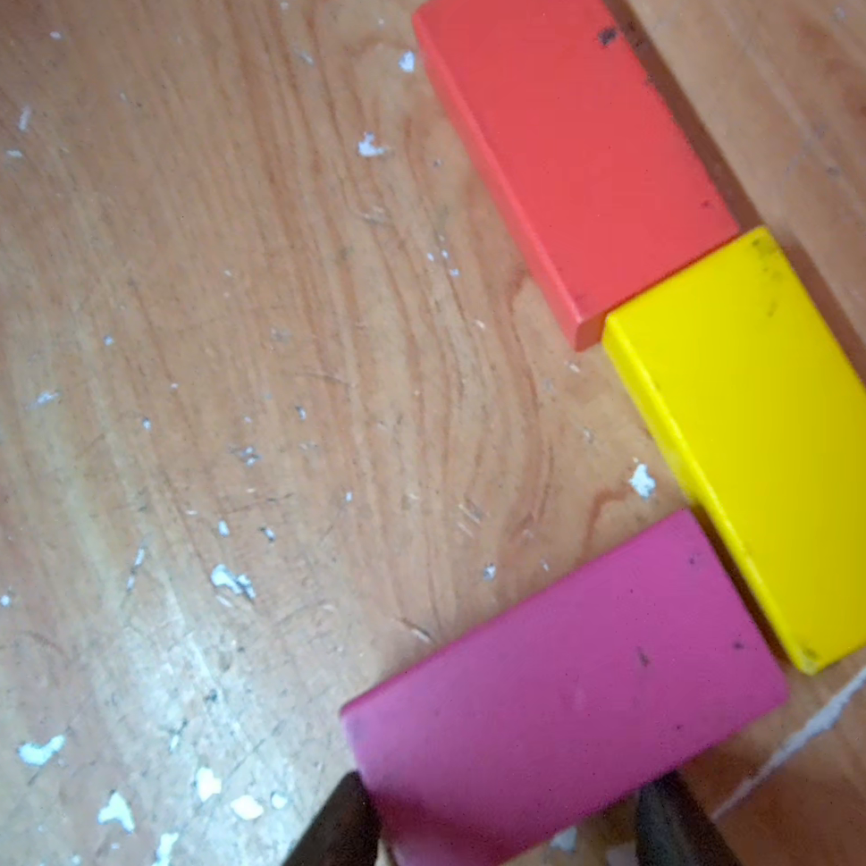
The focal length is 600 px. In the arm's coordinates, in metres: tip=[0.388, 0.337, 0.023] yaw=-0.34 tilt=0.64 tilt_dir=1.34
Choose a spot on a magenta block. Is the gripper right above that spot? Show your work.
Magenta block: pixel (566, 700)
Where the gripper would land: (513, 808)
Error right in the picture ≈ 0.009 m
Error up in the picture ≈ 0.017 m
Picture right, in the arm's axes = (cos(yaw), sin(yaw)) = (cos(-0.34), sin(-0.34)) = (0.943, -0.333)
Picture up, in the arm's axes = (-sin(yaw), cos(yaw)) = (0.333, 0.943)
Move = error right * picture right + error up * picture up = 0.009 * (0.943, -0.333) + 0.017 * (0.333, 0.943) = (0.014, 0.013) m
Goal = tip + move = (0.388, 0.337) + (0.014, 0.013) = (0.402, 0.350) m
Distance to move = sqrt(0.014^2 + 0.013^2) = 0.019 m
Lined up (within 0.02 m)? 0.019 < 0.02, so yes
